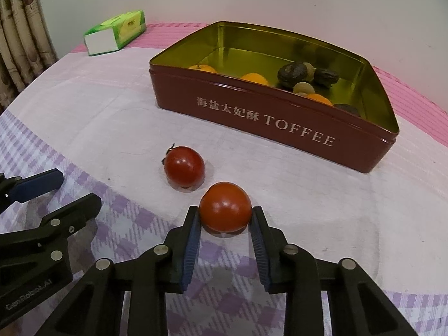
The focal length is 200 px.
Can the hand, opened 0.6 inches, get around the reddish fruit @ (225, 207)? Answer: no
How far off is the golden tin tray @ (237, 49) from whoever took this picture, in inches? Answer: 11.0
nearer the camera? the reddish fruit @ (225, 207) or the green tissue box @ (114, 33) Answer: reddish fruit
